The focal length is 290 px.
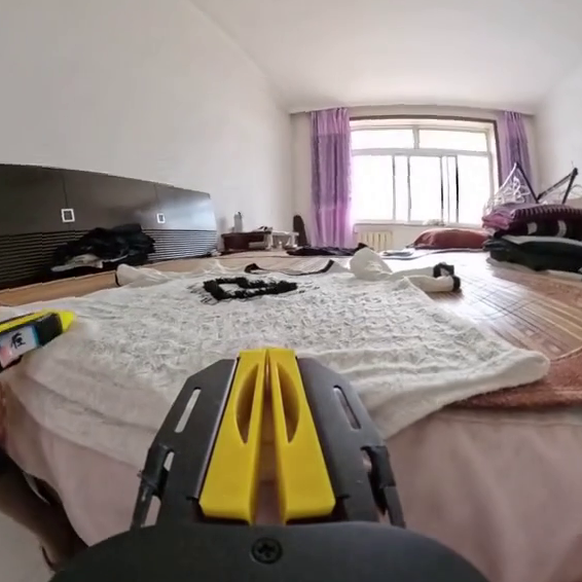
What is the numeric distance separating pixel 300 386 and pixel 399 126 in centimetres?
587.1

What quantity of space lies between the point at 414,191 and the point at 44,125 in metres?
5.331

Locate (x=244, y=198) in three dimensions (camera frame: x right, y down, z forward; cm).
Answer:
(-59.9, -121.2, 366.2)

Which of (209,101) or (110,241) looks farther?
(209,101)

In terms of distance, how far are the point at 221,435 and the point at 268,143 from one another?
4780mm

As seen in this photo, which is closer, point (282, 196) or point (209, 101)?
point (209, 101)

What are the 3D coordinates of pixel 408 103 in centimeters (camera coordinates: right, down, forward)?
(205.2, -326.7, 424.2)

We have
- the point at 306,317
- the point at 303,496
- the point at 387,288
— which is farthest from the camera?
the point at 387,288

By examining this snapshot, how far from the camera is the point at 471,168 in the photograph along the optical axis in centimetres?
445.2

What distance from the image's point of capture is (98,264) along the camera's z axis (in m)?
1.124

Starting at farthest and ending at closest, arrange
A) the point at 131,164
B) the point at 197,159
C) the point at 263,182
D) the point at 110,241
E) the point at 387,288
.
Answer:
1. the point at 263,182
2. the point at 197,159
3. the point at 131,164
4. the point at 110,241
5. the point at 387,288

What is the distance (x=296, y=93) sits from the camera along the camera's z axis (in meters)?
4.314

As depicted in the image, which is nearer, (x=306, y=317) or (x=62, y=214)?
(x=306, y=317)

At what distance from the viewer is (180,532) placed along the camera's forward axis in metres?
0.041

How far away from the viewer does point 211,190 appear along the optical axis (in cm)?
297.9

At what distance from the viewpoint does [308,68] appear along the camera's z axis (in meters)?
3.602

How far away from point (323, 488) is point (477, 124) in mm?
6091

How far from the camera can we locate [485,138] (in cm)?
422.2

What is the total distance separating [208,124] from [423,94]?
3534 millimetres

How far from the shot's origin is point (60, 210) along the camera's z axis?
1.342 m

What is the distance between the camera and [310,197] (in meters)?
5.318

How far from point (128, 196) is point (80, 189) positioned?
1.366 feet

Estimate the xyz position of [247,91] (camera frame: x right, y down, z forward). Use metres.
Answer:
(-0.559, -2.781, 3.471)
